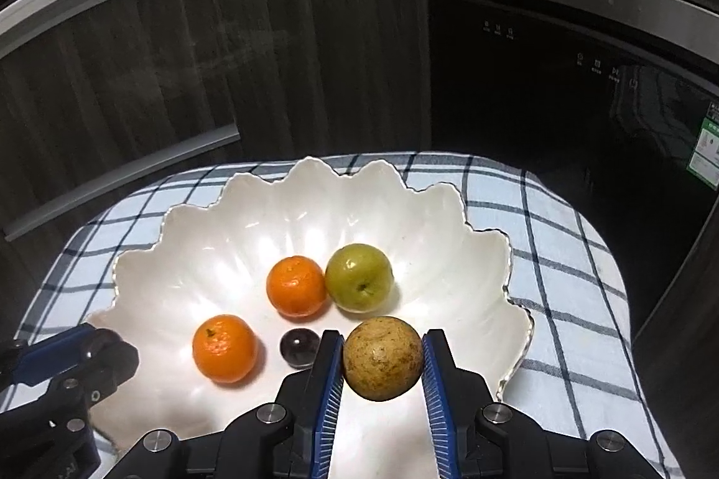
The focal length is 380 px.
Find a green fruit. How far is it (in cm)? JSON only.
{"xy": [359, 277], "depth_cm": 24.8}
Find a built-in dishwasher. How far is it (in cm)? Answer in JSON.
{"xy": [594, 108], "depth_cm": 41.4}
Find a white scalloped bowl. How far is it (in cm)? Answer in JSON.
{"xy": [458, 257], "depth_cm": 25.4}
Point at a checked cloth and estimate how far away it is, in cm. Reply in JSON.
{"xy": [557, 257], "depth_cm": 29.6}
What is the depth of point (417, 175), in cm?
39.5
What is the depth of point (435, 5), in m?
0.618
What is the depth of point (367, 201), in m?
0.303
